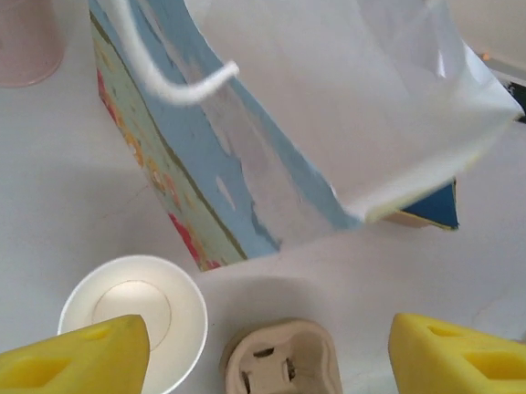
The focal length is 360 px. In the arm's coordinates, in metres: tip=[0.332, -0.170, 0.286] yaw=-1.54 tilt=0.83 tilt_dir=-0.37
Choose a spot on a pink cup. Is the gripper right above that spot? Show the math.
Pink cup: pixel (11, 31)
Where the gripper would land: (158, 317)
Error right in the picture ≈ -0.133 m
Error up in the picture ≈ 0.210 m
Picture right, in the arm's axes = (cos(yaw), sin(yaw)) = (cos(-1.54), sin(-1.54)) = (0.031, -1.000)
Picture up, in the arm's axes = (-sin(yaw), cos(yaw)) = (1.000, 0.031)
Move = error right × picture right + error up × picture up = -0.133 × (0.031, -1.000) + 0.210 × (1.000, 0.031) = (0.206, 0.140) m
Goal = tip + move = (0.332, -0.170) + (0.206, 0.140) = (0.538, -0.030) m
Distance to move = √(0.206² + 0.140²) = 0.249 m
Lined up (within 0.02 m)? 0.249 ≥ 0.02, so no
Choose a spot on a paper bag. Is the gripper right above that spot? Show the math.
Paper bag: pixel (270, 127)
Where the gripper would land: (158, 317)
Error right in the picture ≈ 0.006 m
Error up in the picture ≈ 0.066 m
Picture right, in the arm's axes = (cos(yaw), sin(yaw)) = (cos(-1.54), sin(-1.54)) = (0.031, -1.000)
Picture up, in the arm's axes = (-sin(yaw), cos(yaw)) = (1.000, 0.031)
Move = error right × picture right + error up × picture up = 0.006 × (0.031, -1.000) + 0.066 × (1.000, 0.031) = (0.066, -0.004) m
Goal = tip + move = (0.332, -0.170) + (0.066, -0.004) = (0.398, -0.174) m
Distance to move = √(0.066² + (-0.004)²) = 0.066 m
Lined up (within 0.02 m)? 0.066 ≥ 0.02, so no
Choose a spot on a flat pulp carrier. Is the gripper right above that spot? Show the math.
Flat pulp carrier: pixel (280, 374)
Where the gripper would land: (158, 317)
Error right in the picture ≈ 0.117 m
Error up in the picture ≈ -0.054 m
Picture right, in the arm's axes = (cos(yaw), sin(yaw)) = (cos(-1.54), sin(-1.54)) = (0.031, -1.000)
Picture up, in the arm's axes = (-sin(yaw), cos(yaw)) = (1.000, 0.031)
Move = error right × picture right + error up × picture up = 0.117 × (0.031, -1.000) + (-0.054) × (1.000, 0.031) = (-0.050, -0.119) m
Goal = tip + move = (0.332, -0.170) + (-0.050, -0.119) = (0.282, -0.289) m
Distance to move = √((-0.050)² + (-0.119)²) = 0.129 m
Lined up (within 0.02 m)? 0.129 ≥ 0.02, so no
